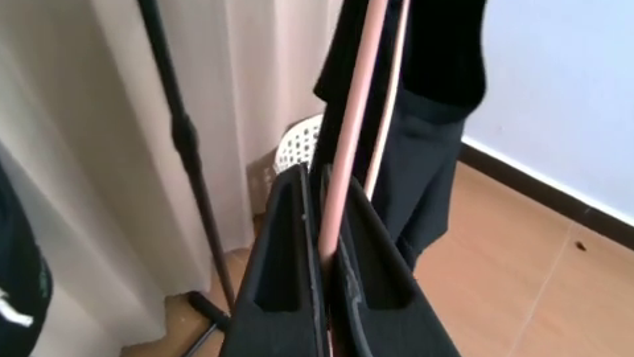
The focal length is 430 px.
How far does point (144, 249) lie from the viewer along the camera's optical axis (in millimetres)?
965

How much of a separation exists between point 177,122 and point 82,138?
0.242 m

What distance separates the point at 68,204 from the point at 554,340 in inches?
49.93

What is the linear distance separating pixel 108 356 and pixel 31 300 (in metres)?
0.607

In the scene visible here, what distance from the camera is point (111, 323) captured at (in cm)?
96.7

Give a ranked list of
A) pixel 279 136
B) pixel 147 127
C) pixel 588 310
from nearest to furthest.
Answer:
1. pixel 147 127
2. pixel 279 136
3. pixel 588 310

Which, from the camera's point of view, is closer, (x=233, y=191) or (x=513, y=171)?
(x=233, y=191)

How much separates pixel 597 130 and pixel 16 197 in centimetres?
140.8

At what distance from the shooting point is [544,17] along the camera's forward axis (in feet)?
3.918

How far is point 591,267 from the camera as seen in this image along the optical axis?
4.518ft

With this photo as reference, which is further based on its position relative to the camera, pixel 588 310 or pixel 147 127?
pixel 588 310

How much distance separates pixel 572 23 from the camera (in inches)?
45.76

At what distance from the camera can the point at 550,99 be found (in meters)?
1.314

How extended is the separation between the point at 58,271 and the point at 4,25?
0.436m

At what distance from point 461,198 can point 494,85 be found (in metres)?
0.395

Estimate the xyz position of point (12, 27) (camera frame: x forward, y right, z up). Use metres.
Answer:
(0.503, -0.371, 0.185)

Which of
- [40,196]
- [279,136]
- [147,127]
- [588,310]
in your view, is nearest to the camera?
[40,196]

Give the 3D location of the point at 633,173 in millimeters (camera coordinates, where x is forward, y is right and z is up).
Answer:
(1292, 896, 11)

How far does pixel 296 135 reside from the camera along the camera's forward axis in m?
1.129

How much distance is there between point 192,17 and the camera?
705 mm

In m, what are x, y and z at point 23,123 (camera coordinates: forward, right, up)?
(0.551, -0.396, 0.074)

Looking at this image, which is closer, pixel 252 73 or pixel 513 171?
pixel 252 73

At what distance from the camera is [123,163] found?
0.745 m
